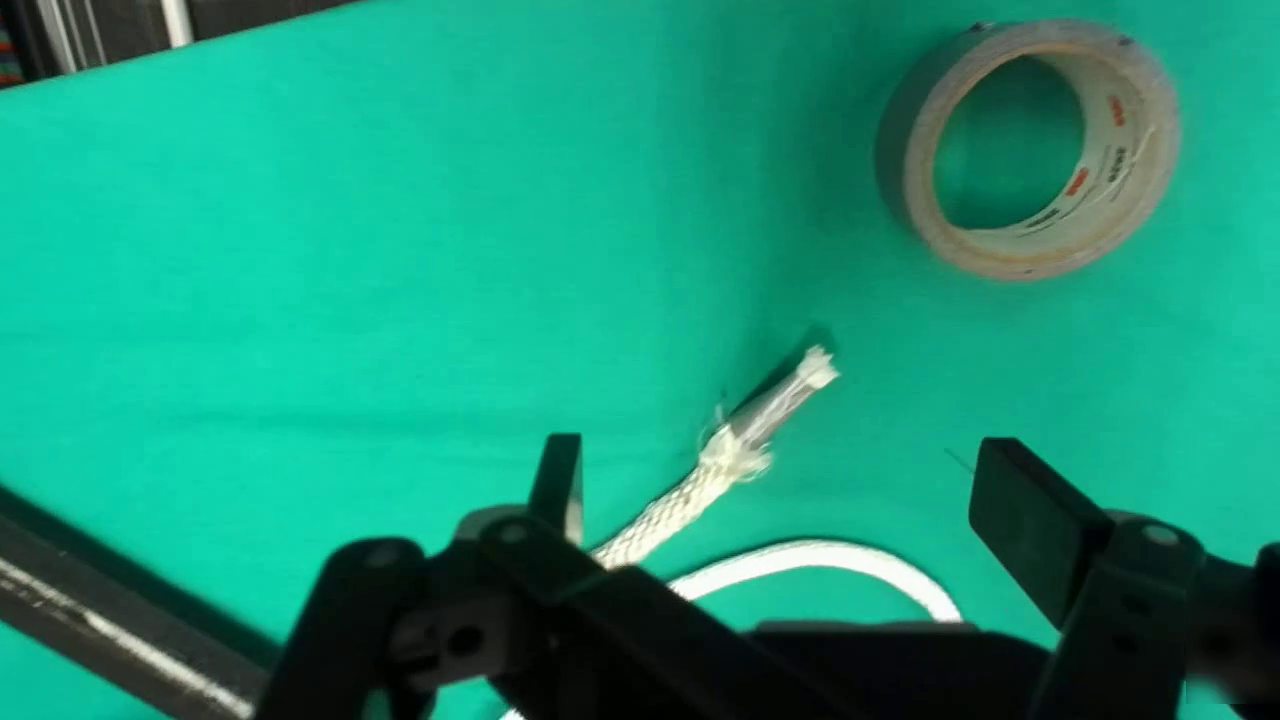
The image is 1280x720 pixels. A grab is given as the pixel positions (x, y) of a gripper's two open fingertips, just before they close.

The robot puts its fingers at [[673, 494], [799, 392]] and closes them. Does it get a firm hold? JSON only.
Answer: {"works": false, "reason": "too_narrow"}

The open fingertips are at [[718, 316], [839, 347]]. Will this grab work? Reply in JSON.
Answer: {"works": false, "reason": "off_balance"}

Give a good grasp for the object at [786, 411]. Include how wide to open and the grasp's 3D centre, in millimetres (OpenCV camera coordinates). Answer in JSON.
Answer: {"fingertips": [[663, 404], [803, 485]], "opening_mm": 86, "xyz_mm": [47, 42, 378]}

